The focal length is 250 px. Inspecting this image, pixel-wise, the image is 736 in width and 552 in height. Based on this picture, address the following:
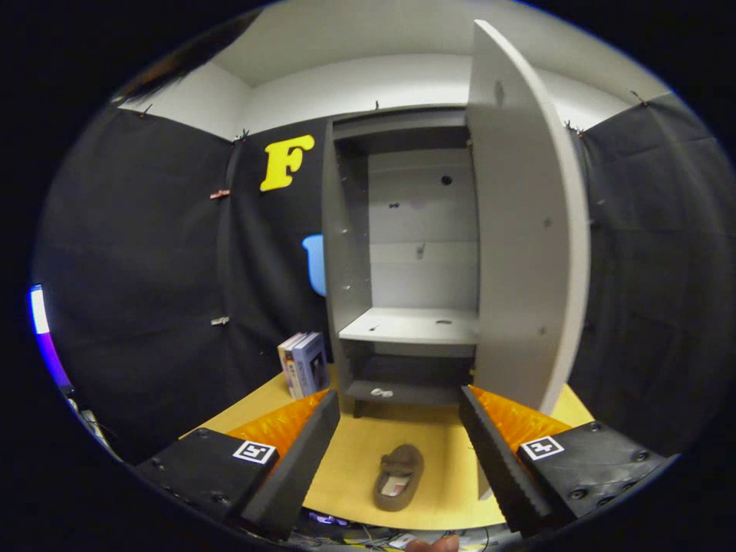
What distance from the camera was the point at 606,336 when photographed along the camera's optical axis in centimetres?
68.6

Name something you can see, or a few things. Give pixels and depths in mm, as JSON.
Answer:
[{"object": "light wooden floor", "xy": [363, 452], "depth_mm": 472}]

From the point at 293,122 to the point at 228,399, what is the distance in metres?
1.67

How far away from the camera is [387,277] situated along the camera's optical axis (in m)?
0.84

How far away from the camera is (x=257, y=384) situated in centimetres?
109.4

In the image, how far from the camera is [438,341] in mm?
526

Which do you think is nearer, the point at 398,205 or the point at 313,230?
the point at 398,205

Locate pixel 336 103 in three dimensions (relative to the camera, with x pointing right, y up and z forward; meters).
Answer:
(-0.202, 1.034, 1.015)

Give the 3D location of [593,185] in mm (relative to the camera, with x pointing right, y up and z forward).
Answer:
(1057, 533, 762)

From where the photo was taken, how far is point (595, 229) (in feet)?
2.59

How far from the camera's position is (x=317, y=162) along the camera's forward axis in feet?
3.37

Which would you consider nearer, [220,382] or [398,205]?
[398,205]

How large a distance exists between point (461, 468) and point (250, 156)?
1.64 m

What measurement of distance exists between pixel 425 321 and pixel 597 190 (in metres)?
1.10

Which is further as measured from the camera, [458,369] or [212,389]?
[212,389]

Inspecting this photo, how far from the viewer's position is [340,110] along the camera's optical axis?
101.3 cm

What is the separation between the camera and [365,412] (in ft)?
2.17

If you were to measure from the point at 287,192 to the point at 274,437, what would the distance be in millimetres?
1162
